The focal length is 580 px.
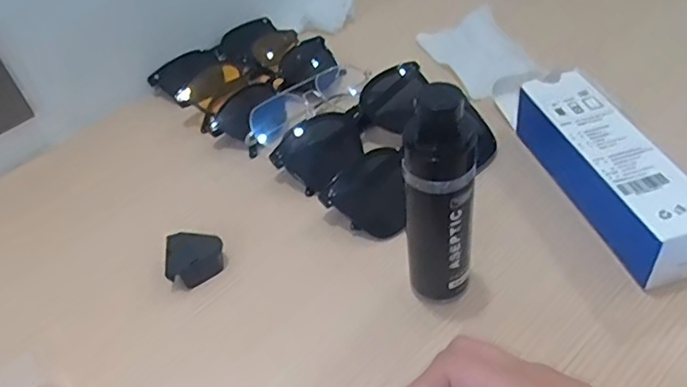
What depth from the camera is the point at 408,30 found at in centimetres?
57.1

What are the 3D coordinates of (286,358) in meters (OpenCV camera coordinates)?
(-0.040, 0.115, 0.404)

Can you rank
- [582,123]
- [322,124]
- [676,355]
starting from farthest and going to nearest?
[322,124] > [582,123] > [676,355]

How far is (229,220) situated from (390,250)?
0.129 metres

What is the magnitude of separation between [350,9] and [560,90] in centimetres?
27.0

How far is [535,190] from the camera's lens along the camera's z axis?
1.355 ft

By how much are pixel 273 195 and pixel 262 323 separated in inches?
3.75

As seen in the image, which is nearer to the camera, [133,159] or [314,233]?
[314,233]

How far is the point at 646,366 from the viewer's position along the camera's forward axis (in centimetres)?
31.2

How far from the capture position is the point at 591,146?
0.366m

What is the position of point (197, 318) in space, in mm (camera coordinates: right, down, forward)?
(-103, 88, 408)

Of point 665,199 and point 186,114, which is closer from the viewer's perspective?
point 665,199

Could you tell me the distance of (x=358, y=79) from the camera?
0.527 m

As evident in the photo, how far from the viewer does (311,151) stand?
1.434ft

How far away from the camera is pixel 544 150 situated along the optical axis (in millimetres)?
413

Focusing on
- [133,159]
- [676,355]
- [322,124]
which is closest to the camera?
[676,355]

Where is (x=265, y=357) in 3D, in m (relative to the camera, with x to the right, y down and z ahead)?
(-0.055, 0.115, 0.406)

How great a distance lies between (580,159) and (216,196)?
0.265m

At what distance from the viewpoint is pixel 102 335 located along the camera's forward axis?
390 mm

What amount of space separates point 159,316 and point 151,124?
0.640 feet

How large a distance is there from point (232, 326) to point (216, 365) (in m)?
0.028

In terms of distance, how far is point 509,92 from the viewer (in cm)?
46.9

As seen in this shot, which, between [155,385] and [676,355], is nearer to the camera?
[676,355]
